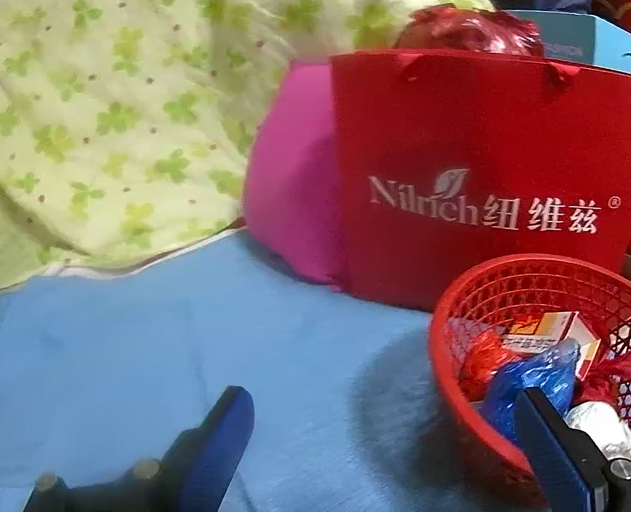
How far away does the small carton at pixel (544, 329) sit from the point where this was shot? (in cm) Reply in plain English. I'd estimate 29.2 cm.
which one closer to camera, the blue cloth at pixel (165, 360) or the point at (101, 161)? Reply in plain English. The closer one is the blue cloth at pixel (165, 360).
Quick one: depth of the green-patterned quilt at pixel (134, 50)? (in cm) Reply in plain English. About 85.8 cm from the camera.
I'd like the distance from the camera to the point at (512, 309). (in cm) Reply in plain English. The depth is 34.1 cm.
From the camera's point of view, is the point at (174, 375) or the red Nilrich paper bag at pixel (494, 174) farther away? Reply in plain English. The point at (174, 375) is deeper.
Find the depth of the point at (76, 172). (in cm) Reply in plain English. It's about 86.0 cm away.
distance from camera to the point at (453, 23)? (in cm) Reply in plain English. It's 43.5 cm away.
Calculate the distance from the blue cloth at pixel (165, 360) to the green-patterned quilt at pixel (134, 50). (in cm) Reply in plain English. Just about 85.6 cm.
